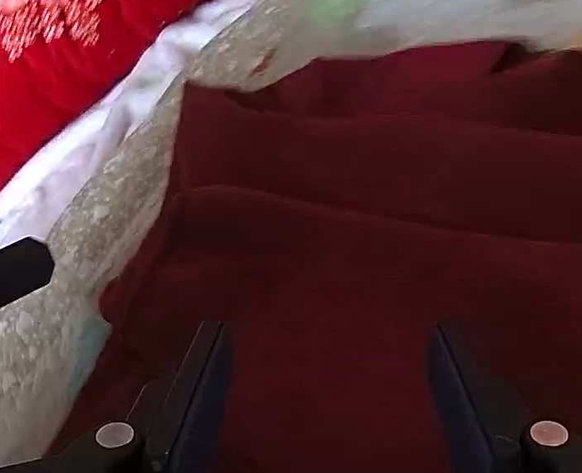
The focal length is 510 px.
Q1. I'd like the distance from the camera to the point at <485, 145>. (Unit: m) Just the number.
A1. 0.188

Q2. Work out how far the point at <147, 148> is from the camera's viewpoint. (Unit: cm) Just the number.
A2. 37.4

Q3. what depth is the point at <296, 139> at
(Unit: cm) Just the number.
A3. 23.8

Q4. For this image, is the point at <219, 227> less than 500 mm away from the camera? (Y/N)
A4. Y

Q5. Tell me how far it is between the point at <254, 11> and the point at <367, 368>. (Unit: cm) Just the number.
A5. 36.3

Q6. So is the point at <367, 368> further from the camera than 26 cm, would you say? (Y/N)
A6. N

